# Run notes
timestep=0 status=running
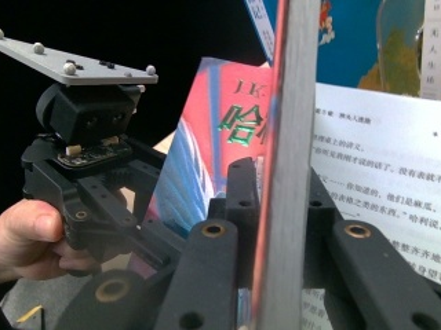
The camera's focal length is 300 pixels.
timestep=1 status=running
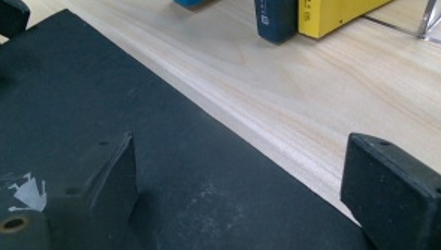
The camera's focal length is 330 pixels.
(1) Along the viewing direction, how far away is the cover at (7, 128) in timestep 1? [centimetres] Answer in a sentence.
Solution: That's 13.7 cm.
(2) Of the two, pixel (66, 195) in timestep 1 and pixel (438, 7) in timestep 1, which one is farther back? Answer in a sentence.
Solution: That's pixel (438, 7) in timestep 1.
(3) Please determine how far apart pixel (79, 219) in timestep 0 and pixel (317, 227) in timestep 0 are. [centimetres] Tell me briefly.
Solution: Looks like 12.4 cm.
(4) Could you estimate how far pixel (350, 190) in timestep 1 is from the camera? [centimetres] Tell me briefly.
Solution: Roughly 9.4 cm from the viewpoint.
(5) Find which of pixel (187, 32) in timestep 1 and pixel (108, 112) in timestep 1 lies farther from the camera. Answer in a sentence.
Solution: Pixel (187, 32) in timestep 1 lies farther out.
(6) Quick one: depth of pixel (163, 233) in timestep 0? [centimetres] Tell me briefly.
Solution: 15.6 cm, roughly.
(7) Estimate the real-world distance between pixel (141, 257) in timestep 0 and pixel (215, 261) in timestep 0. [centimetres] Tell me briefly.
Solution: approx 11.6 cm
